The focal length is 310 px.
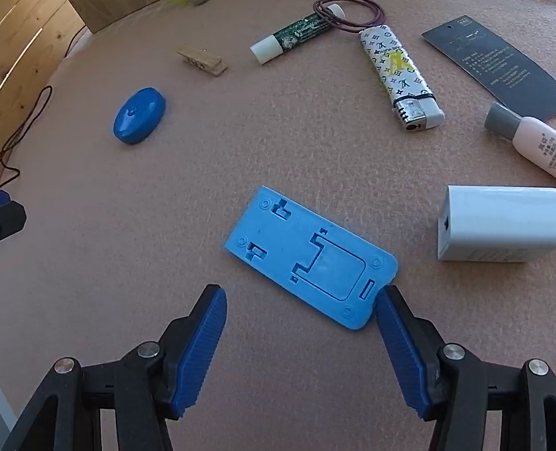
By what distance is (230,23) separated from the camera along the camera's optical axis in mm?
230

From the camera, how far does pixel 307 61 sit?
180mm

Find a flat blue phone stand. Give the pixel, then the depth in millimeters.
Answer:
[310,257], 134 millimeters

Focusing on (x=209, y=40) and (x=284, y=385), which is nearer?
(x=284, y=385)

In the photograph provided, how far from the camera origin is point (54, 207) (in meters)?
0.250

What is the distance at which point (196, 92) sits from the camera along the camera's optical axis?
0.690ft

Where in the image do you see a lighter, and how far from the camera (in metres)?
[399, 77], 0.140 metres

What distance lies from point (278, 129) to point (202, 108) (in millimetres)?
68

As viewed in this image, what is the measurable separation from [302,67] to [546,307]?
0.195 meters

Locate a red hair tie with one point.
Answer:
(350, 13)

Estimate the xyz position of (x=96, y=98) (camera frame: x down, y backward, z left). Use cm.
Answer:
(-14.3, -28.5, 21.2)

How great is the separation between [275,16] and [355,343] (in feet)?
0.800

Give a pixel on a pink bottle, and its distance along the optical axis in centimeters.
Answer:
(550,151), 9.4 centimeters

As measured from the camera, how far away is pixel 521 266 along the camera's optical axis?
0.102 metres

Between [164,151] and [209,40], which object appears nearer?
[164,151]

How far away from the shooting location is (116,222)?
0.200 metres

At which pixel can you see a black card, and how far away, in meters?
(498,67), 0.128 meters

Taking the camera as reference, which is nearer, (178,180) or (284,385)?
(284,385)

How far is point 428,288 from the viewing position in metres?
0.117

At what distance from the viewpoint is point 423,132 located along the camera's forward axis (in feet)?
0.450

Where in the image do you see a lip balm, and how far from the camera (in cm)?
(291, 37), 17.8 cm

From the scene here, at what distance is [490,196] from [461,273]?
0.134 ft

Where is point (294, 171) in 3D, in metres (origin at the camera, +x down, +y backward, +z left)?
(-0.028, -0.157, -0.008)
